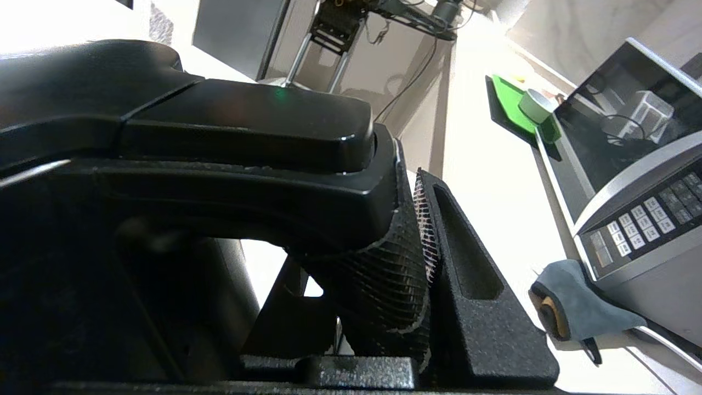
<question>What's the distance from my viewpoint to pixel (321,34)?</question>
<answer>Roughly 1118 millimetres.</answer>
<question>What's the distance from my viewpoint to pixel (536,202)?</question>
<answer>Roughly 678 millimetres.</answer>
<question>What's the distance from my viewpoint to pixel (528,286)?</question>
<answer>Roughly 507 millimetres.</answer>
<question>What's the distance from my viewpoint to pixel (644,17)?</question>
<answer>Roughly 1158 millimetres.</answer>
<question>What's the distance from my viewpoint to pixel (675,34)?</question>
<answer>Roughly 1053 millimetres.</answer>
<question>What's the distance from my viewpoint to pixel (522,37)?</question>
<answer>Roughly 1278 millimetres.</answer>
